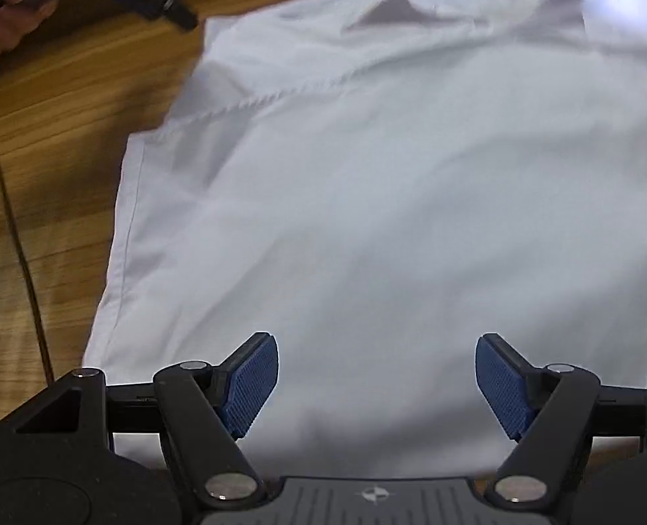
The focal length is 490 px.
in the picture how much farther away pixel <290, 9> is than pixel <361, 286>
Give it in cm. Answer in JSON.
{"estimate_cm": 18.5}
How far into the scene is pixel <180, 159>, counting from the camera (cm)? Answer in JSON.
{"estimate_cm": 33.8}
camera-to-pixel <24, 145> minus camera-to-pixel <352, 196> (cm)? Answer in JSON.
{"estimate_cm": 15.1}
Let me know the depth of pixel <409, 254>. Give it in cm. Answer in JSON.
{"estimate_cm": 25.4}
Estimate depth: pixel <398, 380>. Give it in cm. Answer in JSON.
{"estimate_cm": 21.7}
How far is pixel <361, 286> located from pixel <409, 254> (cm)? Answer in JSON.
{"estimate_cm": 3.1}
